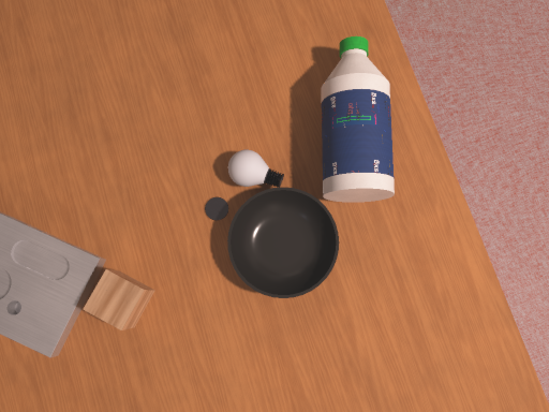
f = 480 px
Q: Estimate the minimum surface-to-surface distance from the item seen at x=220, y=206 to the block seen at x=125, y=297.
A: 9.2 centimeters
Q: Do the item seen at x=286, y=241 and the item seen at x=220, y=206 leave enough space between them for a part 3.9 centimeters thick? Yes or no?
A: No
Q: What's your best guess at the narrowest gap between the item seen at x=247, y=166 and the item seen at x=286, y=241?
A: 0.4 centimeters
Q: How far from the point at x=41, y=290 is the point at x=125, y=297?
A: 9.4 centimeters
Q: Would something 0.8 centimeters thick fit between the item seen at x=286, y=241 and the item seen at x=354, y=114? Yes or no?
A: No
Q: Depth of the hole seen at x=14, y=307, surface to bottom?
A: 1.5 centimeters
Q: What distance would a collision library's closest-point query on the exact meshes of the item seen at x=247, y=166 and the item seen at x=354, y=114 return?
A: 3.9 centimeters
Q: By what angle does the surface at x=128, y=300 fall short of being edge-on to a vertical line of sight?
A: 90°
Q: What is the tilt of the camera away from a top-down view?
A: 10°
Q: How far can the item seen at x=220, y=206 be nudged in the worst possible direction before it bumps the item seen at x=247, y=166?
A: 2.3 centimeters
